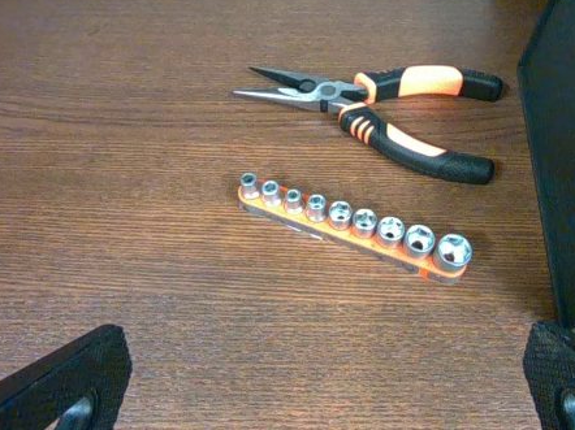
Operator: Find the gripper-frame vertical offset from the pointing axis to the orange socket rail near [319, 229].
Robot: For the arm to point straight at the orange socket rail near [319, 229], its up/down shift in the gripper's own frame is 3.7 cm down.
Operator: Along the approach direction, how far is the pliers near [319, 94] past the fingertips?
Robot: Along the gripper's pointing direction, the pliers near [319, 94] lie ahead of the fingertips by 19.1 cm.
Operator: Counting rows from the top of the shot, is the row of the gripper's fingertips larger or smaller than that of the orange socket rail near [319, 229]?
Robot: The row number is larger for the gripper's fingertips.
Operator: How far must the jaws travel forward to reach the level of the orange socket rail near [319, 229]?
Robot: The forward distance from the fingertips along the gripper's pointing direction to the orange socket rail near [319, 229] is 11.5 cm.
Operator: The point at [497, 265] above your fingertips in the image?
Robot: Yes.
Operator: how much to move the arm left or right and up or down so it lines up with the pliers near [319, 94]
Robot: To line the gripper up with the pliers near [319, 94], it should move 0.6 cm to the left and 1.4 cm up.
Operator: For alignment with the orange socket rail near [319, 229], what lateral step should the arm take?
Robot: For the fingers to line up with the orange socket rail near [319, 229], the hand should shift 0.5 cm to the left.
